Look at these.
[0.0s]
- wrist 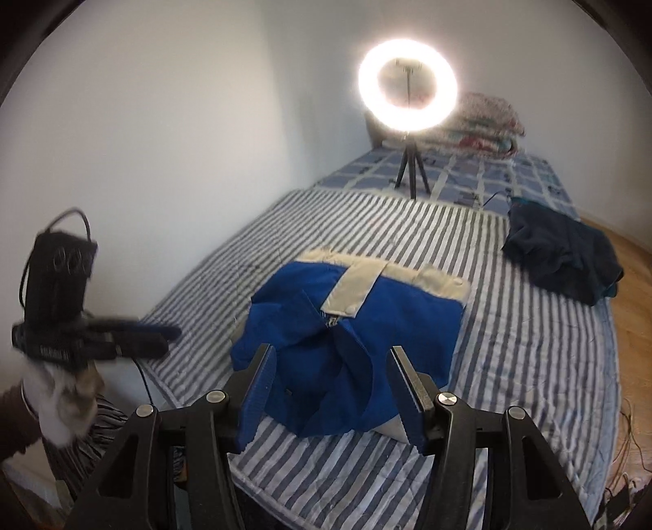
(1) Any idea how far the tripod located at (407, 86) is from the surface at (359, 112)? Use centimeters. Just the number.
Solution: 64.0
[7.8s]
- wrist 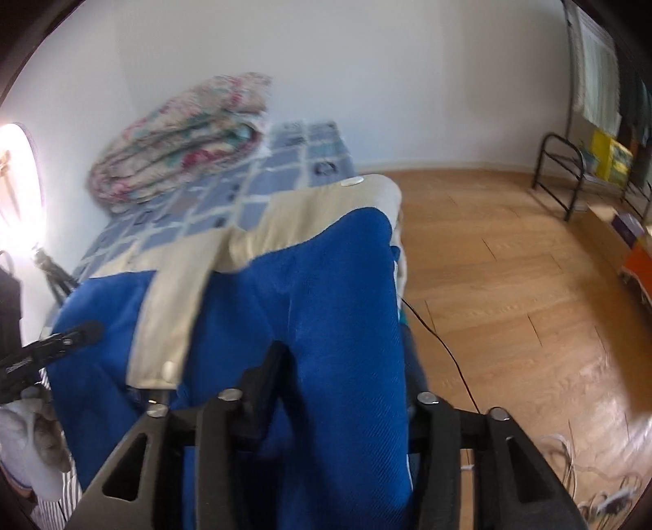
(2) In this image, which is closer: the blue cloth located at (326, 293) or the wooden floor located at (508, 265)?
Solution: blue cloth
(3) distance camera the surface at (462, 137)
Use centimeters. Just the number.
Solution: 107.1
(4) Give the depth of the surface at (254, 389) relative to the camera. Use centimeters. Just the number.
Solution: 7.6
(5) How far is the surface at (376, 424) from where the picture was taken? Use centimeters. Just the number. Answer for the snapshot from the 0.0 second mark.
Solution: 24.3
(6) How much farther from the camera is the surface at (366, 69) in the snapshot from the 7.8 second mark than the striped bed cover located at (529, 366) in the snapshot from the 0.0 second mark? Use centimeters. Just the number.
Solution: 58.9
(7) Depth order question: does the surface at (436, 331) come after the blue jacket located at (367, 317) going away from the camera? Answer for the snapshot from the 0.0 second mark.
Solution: no
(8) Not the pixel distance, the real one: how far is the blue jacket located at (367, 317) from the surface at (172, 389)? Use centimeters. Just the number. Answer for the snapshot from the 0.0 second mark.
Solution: 34.6
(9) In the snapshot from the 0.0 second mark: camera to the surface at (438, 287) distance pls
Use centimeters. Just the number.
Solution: 35.2
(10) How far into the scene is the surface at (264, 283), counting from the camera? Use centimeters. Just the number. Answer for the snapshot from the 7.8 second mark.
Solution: 14.4
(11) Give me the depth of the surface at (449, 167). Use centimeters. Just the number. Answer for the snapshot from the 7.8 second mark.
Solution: 120.6
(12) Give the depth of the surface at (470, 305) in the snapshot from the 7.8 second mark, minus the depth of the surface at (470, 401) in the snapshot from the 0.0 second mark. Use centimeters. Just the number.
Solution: 34.5
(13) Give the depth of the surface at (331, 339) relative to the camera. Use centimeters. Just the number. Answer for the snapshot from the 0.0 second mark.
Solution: 32.0
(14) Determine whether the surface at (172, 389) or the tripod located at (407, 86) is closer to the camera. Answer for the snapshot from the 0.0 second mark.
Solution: surface at (172, 389)
